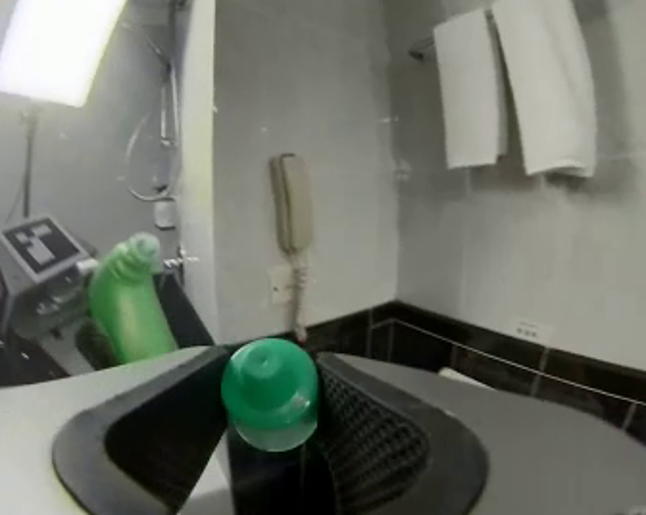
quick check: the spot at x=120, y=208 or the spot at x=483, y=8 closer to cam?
spot at x=483, y=8
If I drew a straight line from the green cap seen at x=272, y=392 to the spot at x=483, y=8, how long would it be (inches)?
31.2
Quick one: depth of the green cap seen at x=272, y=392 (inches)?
3.7
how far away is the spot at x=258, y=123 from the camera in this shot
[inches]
22.9
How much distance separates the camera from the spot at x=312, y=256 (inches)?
28.6
